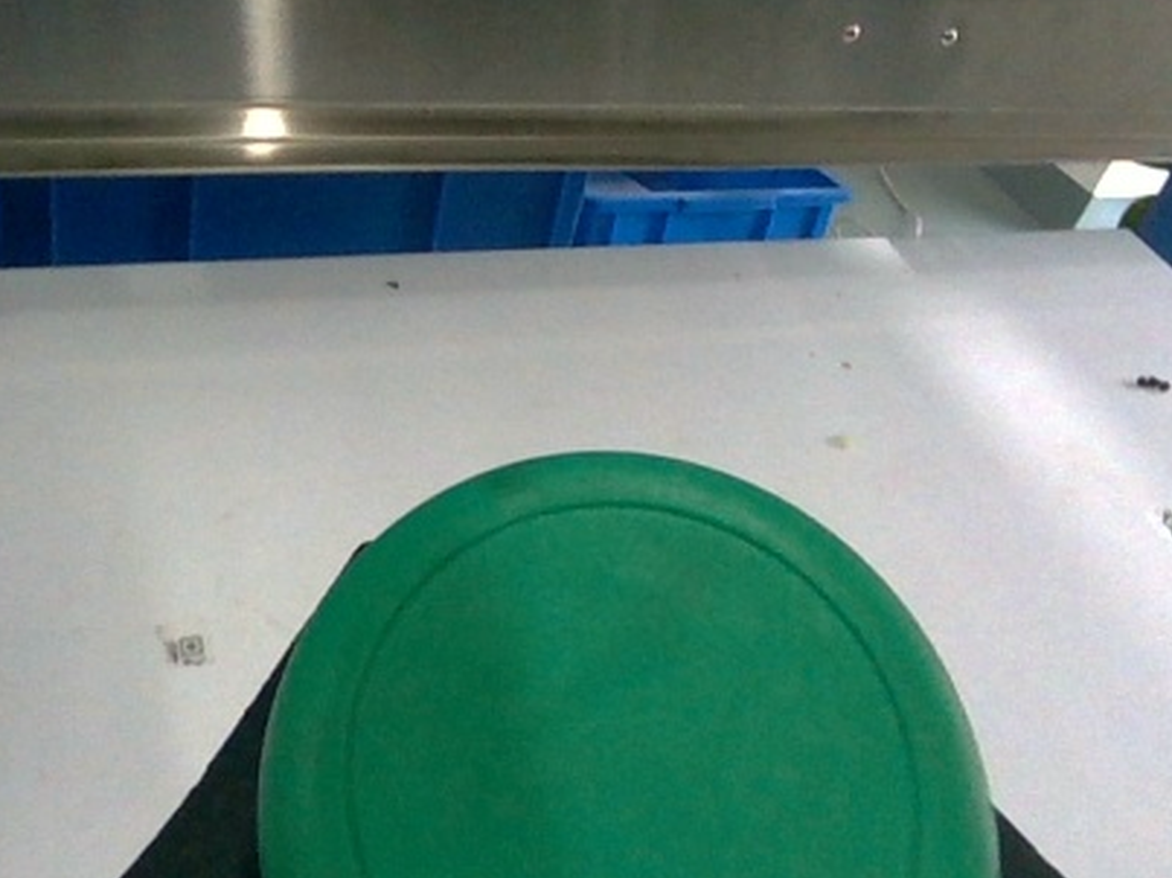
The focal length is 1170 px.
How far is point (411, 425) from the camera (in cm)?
52.3
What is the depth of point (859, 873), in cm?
6.1
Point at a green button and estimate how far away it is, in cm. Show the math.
Location: (612, 734)
Edge pixels: (271, 723), (966, 723)
Size in pixels = 966 - 271 = 695 px
Actual size: about 4.0 cm
Distance from the camera = focal length * actual size / size in pixels = 1170 * 4.0 / 695 = 6.7 cm
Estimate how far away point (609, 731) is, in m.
0.066
